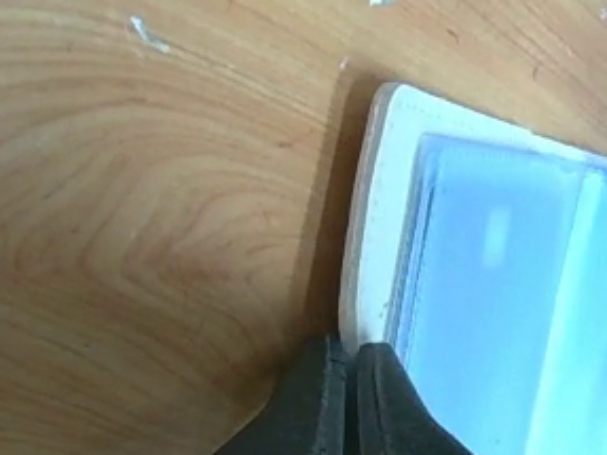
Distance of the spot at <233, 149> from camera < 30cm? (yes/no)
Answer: yes
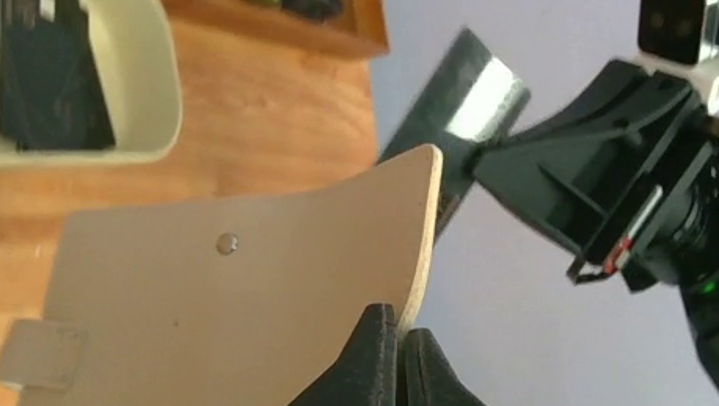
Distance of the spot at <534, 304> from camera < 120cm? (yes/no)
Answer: yes
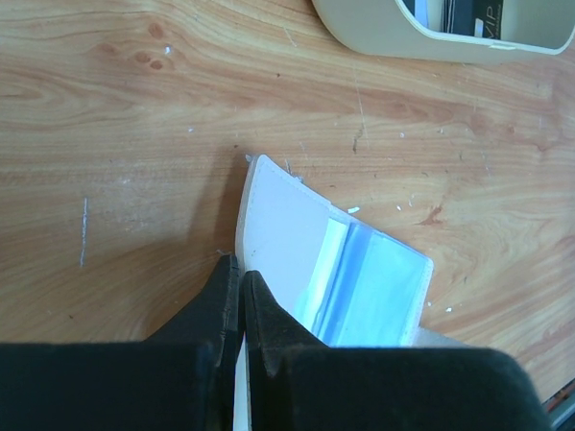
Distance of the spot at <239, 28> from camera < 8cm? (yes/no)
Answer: no
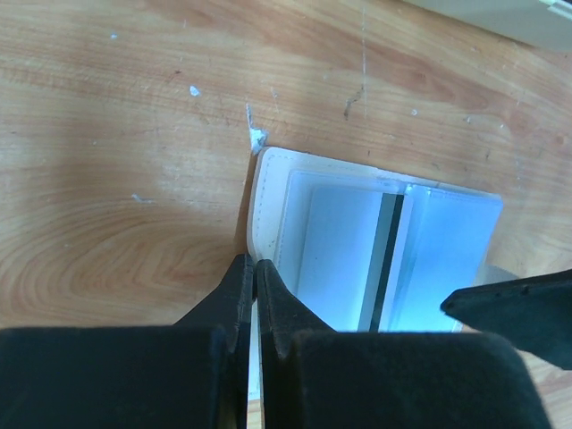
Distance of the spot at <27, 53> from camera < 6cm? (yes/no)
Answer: no
